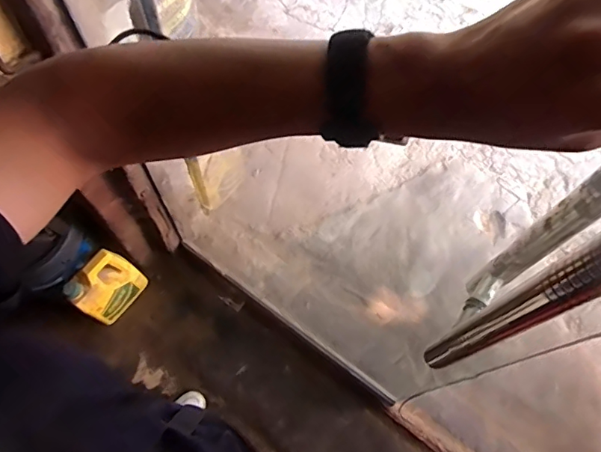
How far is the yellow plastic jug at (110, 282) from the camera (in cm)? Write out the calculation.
Endpoints: (128, 261), (82, 312)
True size ≈ 21.1 cm
Size in pixels = sqrt((128 - 82)^2 + (312 - 261)^2) = 69 px
Focal length ≈ 500 px
Depth = focal length * true size / size in pixels = 500 * 21.1 / 69 = 152.9 cm
